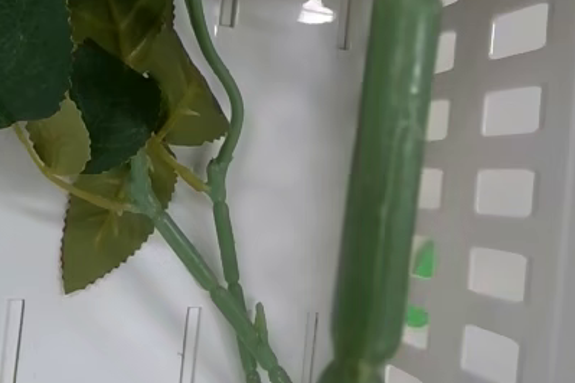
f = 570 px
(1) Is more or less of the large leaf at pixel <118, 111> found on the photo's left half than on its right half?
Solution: more
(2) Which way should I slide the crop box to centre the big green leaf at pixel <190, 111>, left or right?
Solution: left
